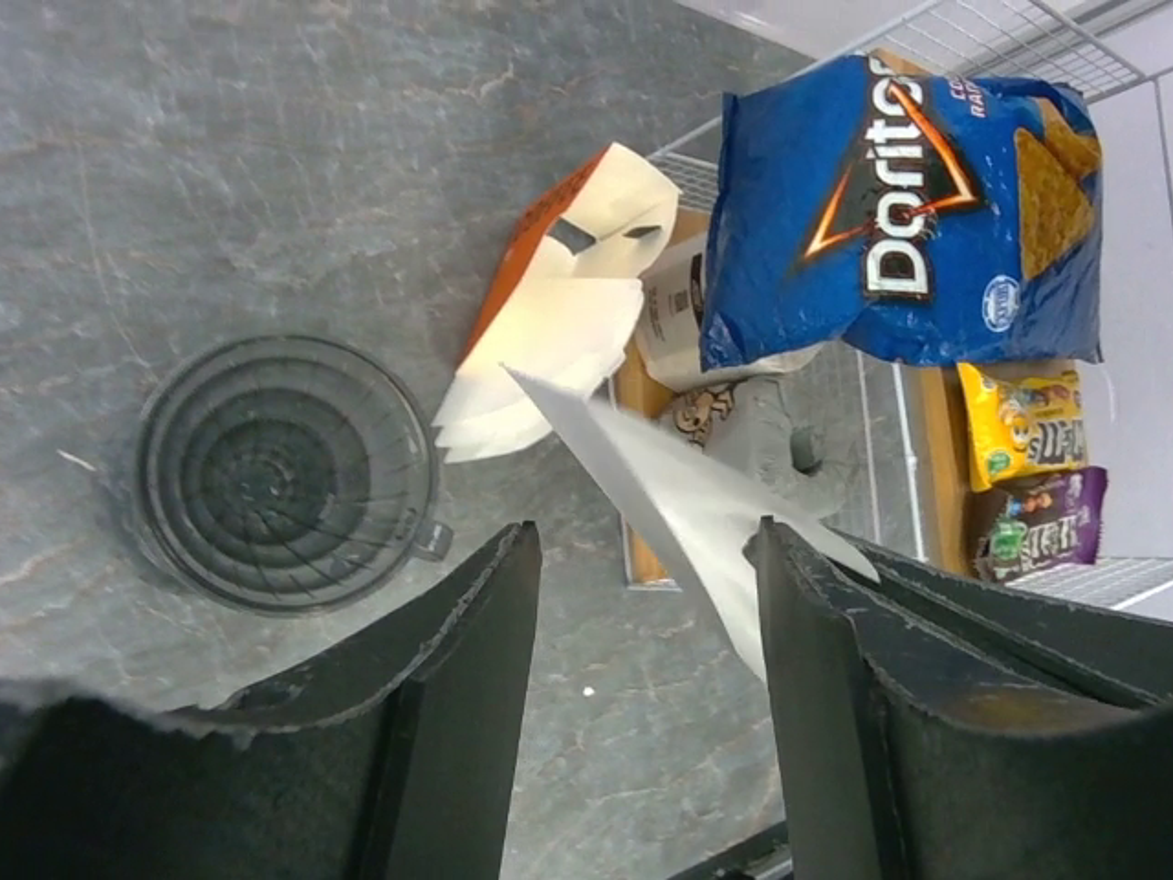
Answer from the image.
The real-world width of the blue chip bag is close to 14.4 centimetres.
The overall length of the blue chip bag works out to 21.1 centimetres.
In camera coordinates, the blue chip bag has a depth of 39.1 centimetres.
